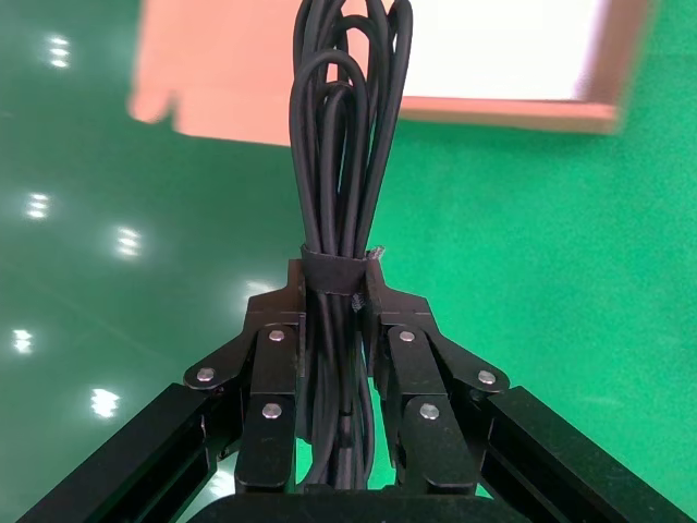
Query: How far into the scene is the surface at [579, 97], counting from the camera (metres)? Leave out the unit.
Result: 0.330
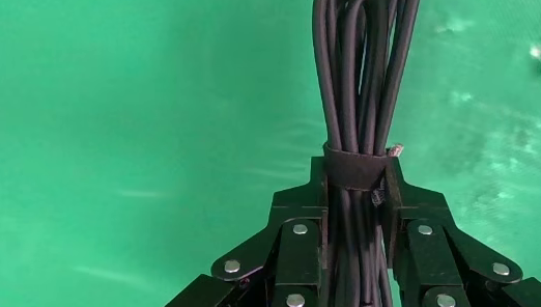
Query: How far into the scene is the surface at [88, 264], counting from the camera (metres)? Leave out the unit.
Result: 0.228
